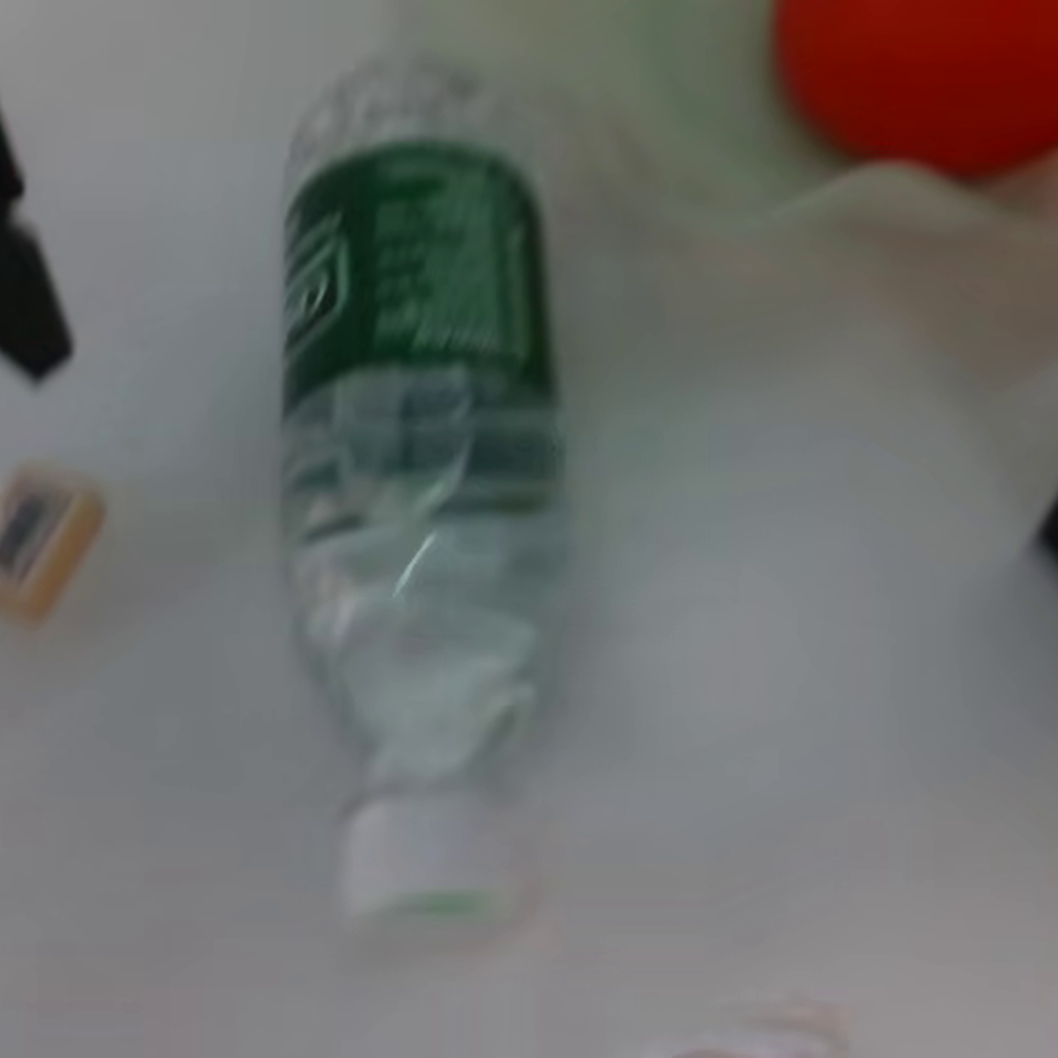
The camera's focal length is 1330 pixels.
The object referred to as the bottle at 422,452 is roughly 7.1 inches long.
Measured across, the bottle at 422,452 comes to 2.2 inches.
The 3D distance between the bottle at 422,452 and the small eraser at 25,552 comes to 4.3 inches.
